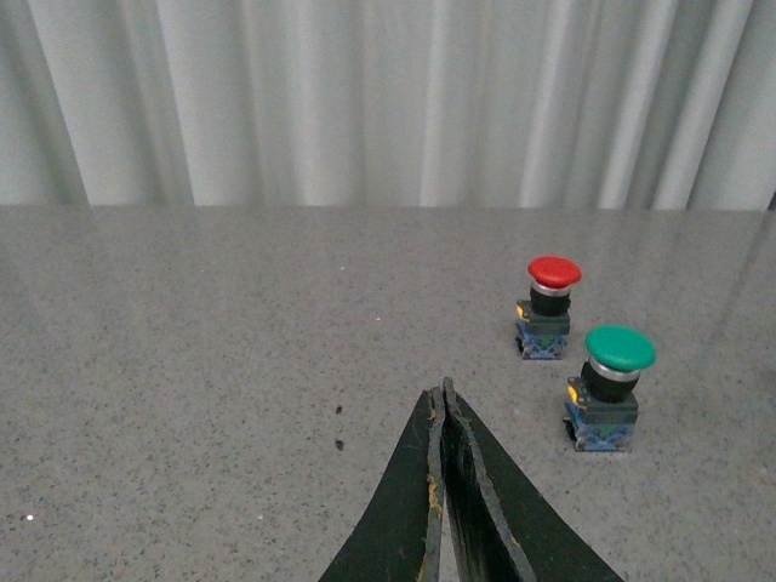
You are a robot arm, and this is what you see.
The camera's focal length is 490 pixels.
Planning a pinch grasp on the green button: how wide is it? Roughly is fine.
4 cm
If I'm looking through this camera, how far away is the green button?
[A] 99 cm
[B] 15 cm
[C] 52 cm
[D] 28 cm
D
